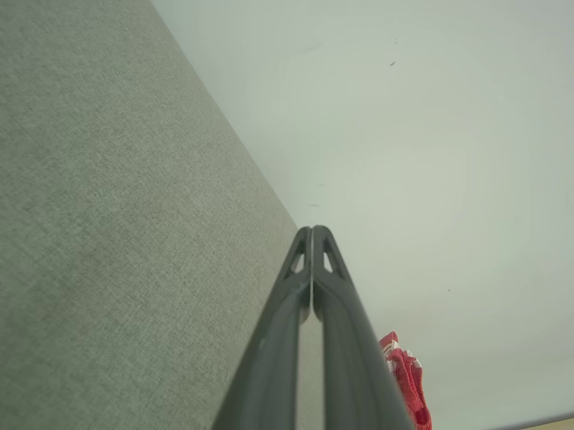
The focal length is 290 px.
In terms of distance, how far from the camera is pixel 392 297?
0.733 metres

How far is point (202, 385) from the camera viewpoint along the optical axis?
19.4 cm

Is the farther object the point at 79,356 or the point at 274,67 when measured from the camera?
the point at 274,67

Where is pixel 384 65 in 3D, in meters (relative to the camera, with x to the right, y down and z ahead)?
(0.169, -0.260, 0.501)

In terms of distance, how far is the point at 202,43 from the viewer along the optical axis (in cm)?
50.4

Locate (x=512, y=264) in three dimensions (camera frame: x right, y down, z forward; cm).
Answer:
(52.3, 11.4, 62.6)

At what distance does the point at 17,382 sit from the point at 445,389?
3.493 feet

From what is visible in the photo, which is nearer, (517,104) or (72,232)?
(72,232)

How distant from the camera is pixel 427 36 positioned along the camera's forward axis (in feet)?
1.565

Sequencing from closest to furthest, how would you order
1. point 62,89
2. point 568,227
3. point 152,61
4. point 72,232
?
point 72,232
point 62,89
point 152,61
point 568,227

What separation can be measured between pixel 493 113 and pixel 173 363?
629 mm

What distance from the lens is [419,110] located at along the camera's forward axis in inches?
20.85

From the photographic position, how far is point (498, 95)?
500 millimetres

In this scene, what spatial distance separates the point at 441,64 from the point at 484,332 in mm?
677

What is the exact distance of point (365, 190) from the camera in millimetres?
608

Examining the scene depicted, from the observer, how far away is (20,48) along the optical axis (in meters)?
0.171

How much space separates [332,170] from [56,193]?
0.490 m

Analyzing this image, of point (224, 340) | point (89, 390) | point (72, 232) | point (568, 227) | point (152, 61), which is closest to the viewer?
point (89, 390)

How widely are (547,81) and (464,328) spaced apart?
0.608 metres

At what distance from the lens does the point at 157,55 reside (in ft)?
1.078

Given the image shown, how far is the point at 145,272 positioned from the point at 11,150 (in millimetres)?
92

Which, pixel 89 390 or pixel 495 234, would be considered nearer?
pixel 89 390

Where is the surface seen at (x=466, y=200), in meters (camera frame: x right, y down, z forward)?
(0.376, -0.031, 0.585)
